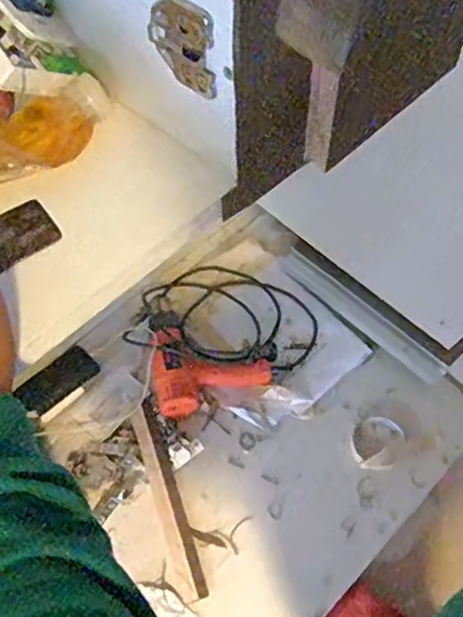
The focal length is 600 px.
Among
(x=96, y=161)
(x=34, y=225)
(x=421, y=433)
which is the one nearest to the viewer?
(x=34, y=225)

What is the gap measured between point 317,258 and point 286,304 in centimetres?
10.3

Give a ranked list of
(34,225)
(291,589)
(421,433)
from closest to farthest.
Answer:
(34,225) < (291,589) < (421,433)

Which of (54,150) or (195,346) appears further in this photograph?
(195,346)

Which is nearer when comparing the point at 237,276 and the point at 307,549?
the point at 307,549

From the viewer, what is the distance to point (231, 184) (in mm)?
394

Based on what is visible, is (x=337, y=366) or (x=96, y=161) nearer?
(x=96, y=161)

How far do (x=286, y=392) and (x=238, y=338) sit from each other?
4.92 inches

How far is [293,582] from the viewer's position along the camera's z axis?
0.86 meters

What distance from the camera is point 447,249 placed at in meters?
0.97

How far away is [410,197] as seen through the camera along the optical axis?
3.166 ft

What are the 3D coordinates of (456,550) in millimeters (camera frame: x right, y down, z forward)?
(632, 680, 1683)

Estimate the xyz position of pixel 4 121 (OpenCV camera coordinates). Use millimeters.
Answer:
(-157, -130, 418)

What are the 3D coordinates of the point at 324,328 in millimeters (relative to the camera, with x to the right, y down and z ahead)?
(162, 36, 1053)

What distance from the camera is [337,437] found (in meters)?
0.95

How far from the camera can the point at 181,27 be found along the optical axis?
338mm

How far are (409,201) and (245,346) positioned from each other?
0.35 m

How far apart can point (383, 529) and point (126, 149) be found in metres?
0.70

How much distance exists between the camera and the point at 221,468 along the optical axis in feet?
3.01

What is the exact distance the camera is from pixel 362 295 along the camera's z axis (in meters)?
1.05

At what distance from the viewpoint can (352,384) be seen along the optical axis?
0.99m

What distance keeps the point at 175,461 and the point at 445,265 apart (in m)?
0.53

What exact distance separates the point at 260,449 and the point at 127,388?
0.793ft
